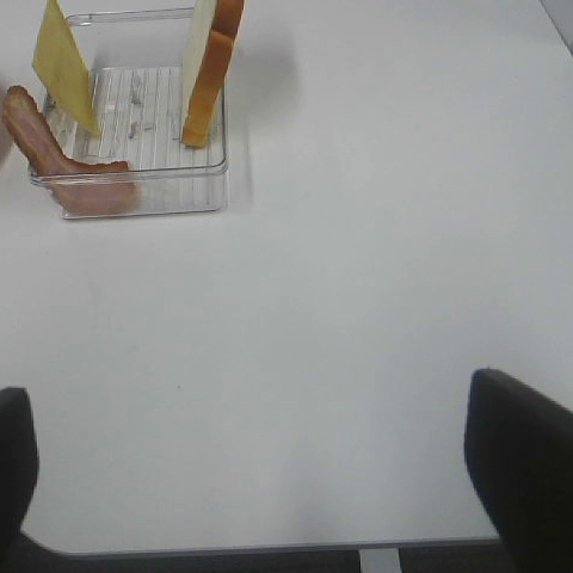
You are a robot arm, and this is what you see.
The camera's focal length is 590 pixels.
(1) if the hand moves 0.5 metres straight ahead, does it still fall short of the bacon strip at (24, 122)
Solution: no
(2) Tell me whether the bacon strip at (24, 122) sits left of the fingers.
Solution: yes
